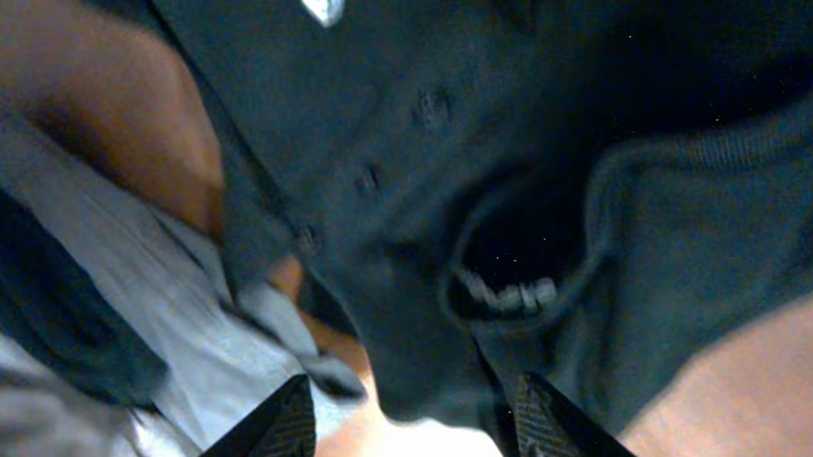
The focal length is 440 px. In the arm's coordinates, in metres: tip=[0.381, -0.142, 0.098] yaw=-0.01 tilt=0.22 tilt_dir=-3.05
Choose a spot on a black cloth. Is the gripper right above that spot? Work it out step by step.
Black cloth: pixel (415, 121)
Spot straight below the gripper: (465, 227)
Gap right in the image ≈ -0.017 m
Gap up in the image ≈ 0.043 m
Image right, in the arm's axes = (cos(yaw), sin(yaw)) = (cos(-0.01), sin(-0.01)) = (1.000, -0.010)
Image up, in the arm's axes = (-sin(yaw), cos(yaw)) = (0.010, 1.000)
Move = gap right × image right + gap up × image up = -0.017 × (1.000, -0.010) + 0.043 × (0.010, 1.000) = (-0.017, 0.043) m
Goal = tip + move = (0.381, -0.142) + (-0.017, 0.043) = (0.364, -0.099) m
Distance to move = √((-0.017)² + 0.043²) = 0.046 m
Lined up (within 0.02 m)? 0.046 ≥ 0.02, so no
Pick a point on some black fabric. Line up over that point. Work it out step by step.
Black fabric: pixel (50, 310)
Spot straight below the gripper: (465, 227)
Gap right in the image ≈ -0.166 m
Gap up in the image ≈ -0.036 m
Image right, in the arm's axes = (cos(yaw), sin(yaw)) = (cos(-0.01), sin(-0.01)) = (1.000, -0.010)
Image up, in the arm's axes = (-sin(yaw), cos(yaw)) = (0.010, 1.000)
Move = gap right × image right + gap up × image up = -0.166 × (1.000, -0.010) + (-0.036) × (0.010, 1.000) = (-0.166, -0.034) m
Goal = tip + move = (0.381, -0.142) + (-0.166, -0.034) = (0.215, -0.176) m
Distance to move = √((-0.166)² + (-0.034)²) = 0.169 m
Already lined up (within 0.02 m)? 0.169 ≥ 0.02, so no
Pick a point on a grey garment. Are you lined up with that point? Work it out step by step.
Grey garment: pixel (148, 260)
Spot straight below the gripper: (465, 227)
Gap right in the image ≈ -0.136 m
Gap up in the image ≈ -0.022 m
Image right, in the arm's axes = (cos(yaw), sin(yaw)) = (cos(-0.01), sin(-0.01)) = (1.000, -0.010)
Image up, in the arm's axes = (-sin(yaw), cos(yaw)) = (0.010, 1.000)
Move = gap right × image right + gap up × image up = -0.136 × (1.000, -0.010) + (-0.022) × (0.010, 1.000) = (-0.136, -0.021) m
Goal = tip + move = (0.381, -0.142) + (-0.136, -0.021) = (0.245, -0.163) m
Distance to move = √((-0.136)² + (-0.021)²) = 0.138 m
Lined up (within 0.02 m)? 0.138 ≥ 0.02, so no
